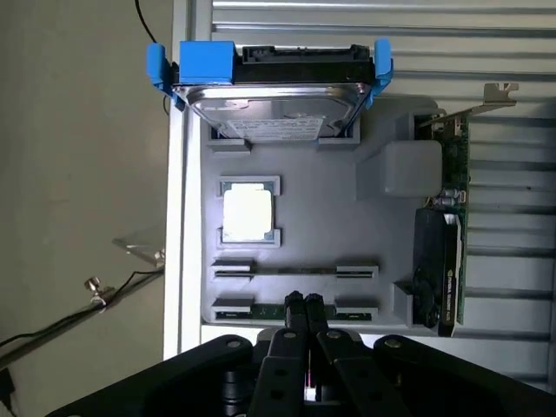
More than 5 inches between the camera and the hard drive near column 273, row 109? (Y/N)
Y.
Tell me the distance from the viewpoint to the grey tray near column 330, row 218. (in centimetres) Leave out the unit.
30.9
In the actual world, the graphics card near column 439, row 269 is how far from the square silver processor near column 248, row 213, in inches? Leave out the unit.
6.2
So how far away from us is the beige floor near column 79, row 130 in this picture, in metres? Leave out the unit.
1.218
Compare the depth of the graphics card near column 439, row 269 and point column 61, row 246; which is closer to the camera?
graphics card near column 439, row 269
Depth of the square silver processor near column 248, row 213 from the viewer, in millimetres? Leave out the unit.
300
